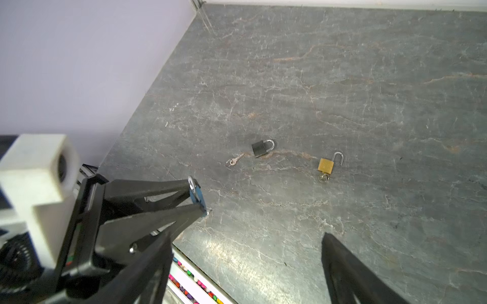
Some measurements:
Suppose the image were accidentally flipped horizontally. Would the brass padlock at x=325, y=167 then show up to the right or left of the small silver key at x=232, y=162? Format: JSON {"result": "left"}
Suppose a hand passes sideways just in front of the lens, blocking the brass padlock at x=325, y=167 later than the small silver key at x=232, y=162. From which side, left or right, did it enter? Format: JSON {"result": "left"}
